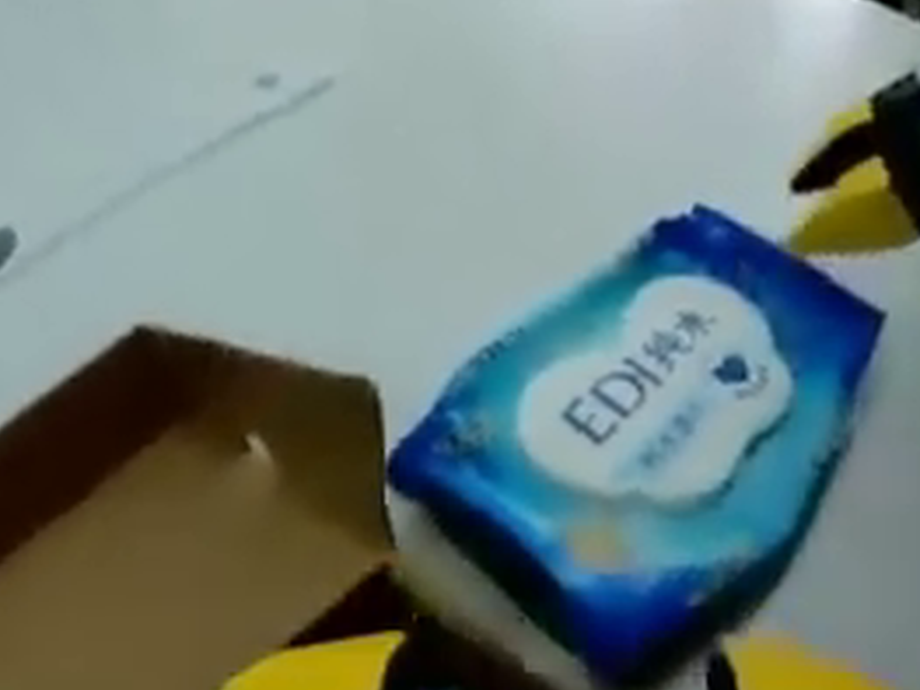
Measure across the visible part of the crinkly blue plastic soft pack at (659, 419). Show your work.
Real size ≈ 12.4 cm
Edges: (543, 309), (792, 545)
Size in the image = √((792 - 543)² + (545 - 309)²) = 343 px
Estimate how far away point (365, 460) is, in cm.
16.2
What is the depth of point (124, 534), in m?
0.209
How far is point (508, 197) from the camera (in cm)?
38.3
